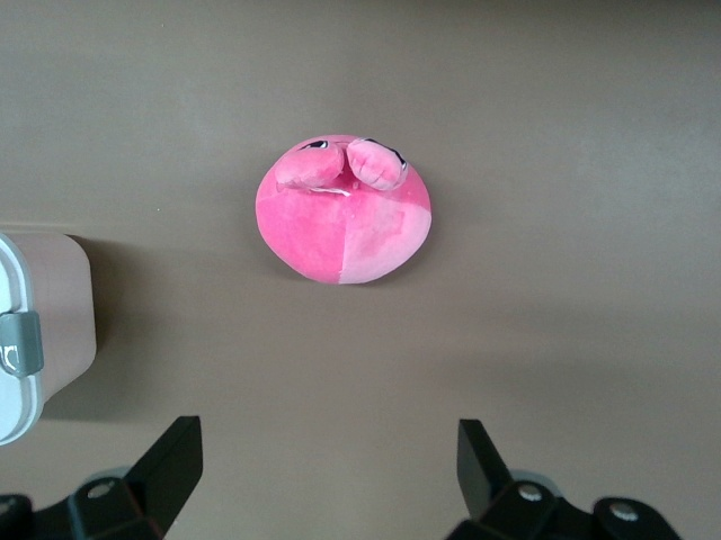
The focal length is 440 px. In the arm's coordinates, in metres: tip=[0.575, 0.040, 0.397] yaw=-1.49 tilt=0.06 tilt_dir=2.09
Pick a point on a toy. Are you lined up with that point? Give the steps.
Toy: at (344, 215)
Where the gripper would land: (368, 275)
Offset right in the image ~ -0.018 m
Offset up in the image ~ 0.077 m
Image right, in the arm's axes = (cos(yaw), sin(yaw)) = (cos(-1.49), sin(-1.49)) = (0.081, -0.997)
Image up, in the arm's axes = (-sin(yaw), cos(yaw)) = (0.997, 0.081)
Move = offset right * image right + offset up * image up = -0.018 * (0.081, -0.997) + 0.077 * (0.997, 0.081) = (0.075, 0.024) m
New position = tip + move = (0.575, 0.040) + (0.075, 0.024) = (0.650, 0.064) m
Length of the move = sqrt(0.075**2 + 0.024**2) = 0.079 m
Lined up (within 0.02 m)? 0.079 >= 0.02, so no
